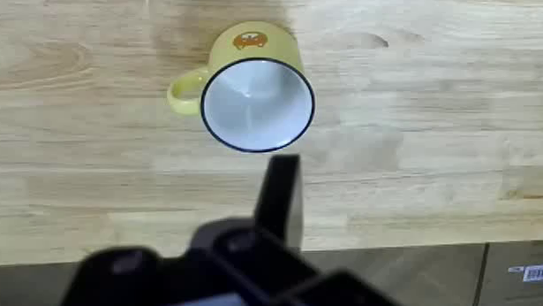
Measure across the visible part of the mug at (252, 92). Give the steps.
Physical span: about 10.5 cm
Opposite edges: (211, 133), (298, 48)
Apparent span = sqrt((298 - 211)^2 + (133 - 48)^2) = 122 px
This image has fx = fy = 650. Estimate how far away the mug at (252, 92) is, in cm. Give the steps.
Distance from the camera = focal length * physical span / apparent span = 650 * 10.5 / 122 = 55.9 cm
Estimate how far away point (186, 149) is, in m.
0.666
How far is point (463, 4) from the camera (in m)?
0.626
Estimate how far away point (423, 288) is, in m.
1.865
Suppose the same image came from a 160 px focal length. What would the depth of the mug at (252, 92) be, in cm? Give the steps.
Distance from the camera = focal length * physical span / apparent span = 160 * 10.5 / 122 = 13.8 cm
